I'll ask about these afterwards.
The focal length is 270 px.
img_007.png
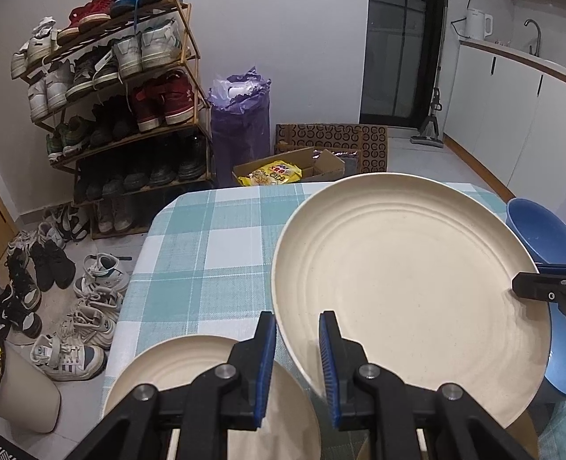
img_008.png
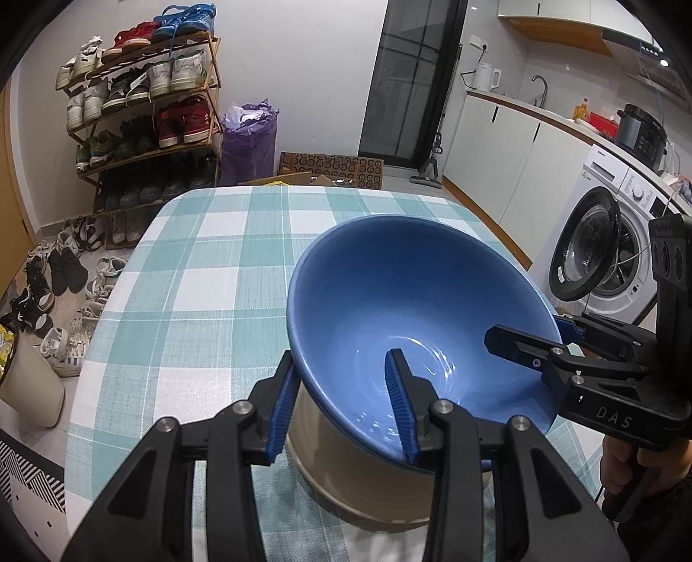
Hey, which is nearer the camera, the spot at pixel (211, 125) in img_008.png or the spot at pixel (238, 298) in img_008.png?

The spot at pixel (238, 298) in img_008.png.

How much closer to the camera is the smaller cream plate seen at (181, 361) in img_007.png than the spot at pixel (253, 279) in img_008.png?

0.083 m.

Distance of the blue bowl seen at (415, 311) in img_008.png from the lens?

0.205 m.

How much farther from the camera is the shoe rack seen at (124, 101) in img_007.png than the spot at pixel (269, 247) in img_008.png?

0.443 m.

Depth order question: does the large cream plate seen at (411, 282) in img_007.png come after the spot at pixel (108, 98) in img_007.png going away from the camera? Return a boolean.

False

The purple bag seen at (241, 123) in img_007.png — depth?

0.758 m.

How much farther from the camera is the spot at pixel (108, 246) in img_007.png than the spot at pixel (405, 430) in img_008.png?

0.948 m.

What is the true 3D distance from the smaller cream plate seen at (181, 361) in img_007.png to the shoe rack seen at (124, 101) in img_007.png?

0.976 m.

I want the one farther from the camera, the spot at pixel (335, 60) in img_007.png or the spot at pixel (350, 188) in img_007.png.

The spot at pixel (335, 60) in img_007.png.

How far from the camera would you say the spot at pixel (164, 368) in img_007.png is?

0.224 m.

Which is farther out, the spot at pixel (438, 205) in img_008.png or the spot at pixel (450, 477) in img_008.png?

The spot at pixel (438, 205) in img_008.png.

